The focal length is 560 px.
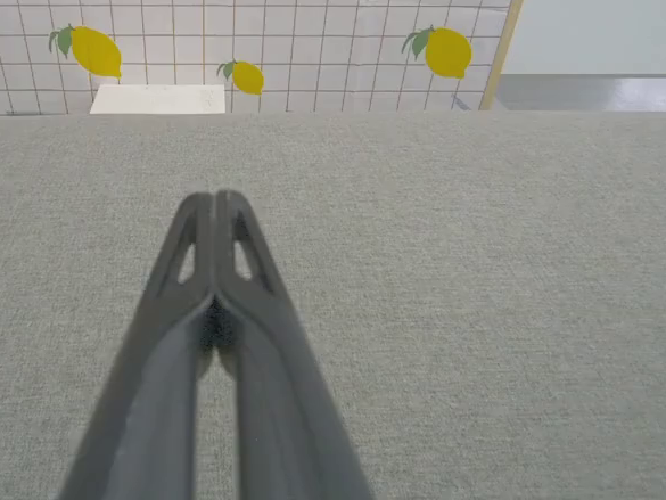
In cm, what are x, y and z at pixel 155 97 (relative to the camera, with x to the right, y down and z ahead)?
(-28.9, -25.2, 86.6)

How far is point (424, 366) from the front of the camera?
0.899 feet

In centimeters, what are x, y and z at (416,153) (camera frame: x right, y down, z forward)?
(5.8, -7.0, 41.5)

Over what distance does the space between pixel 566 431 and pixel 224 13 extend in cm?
77.1

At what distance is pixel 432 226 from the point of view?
1.146 feet

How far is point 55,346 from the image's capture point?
0.248m

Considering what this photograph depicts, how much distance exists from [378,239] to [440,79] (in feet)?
2.419

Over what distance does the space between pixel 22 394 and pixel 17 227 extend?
0.392 ft

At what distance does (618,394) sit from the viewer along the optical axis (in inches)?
11.05

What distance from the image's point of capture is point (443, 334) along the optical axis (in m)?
0.289

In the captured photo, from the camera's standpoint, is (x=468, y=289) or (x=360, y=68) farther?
(x=360, y=68)

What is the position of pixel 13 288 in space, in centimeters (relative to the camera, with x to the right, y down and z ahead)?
(-16.7, 2.3, 27.0)

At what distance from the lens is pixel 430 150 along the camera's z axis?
16.52 inches

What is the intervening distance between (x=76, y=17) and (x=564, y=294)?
2.609 feet

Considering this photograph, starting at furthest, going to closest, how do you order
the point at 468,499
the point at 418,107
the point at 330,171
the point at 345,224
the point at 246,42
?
1. the point at 418,107
2. the point at 246,42
3. the point at 330,171
4. the point at 345,224
5. the point at 468,499

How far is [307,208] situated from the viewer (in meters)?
0.347

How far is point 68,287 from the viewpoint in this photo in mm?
276

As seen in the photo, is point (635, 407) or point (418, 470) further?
point (635, 407)

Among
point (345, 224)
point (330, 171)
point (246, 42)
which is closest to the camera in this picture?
point (345, 224)

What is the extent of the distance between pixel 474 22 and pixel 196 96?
1.528 feet

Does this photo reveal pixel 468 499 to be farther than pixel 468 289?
No

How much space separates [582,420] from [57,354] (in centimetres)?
22.9

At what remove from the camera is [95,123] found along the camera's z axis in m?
0.407
